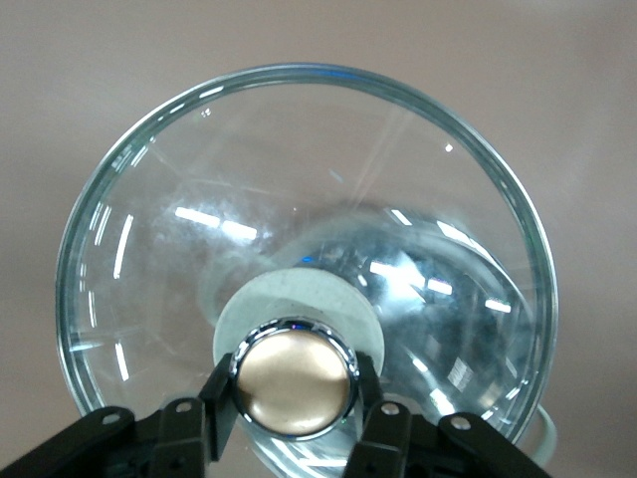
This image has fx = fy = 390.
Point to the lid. (199, 219)
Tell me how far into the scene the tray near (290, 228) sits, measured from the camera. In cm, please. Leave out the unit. No tray in this image.
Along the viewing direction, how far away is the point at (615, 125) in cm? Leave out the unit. 39.8
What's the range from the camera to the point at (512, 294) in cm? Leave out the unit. 21.0
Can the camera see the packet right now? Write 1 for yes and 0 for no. 0
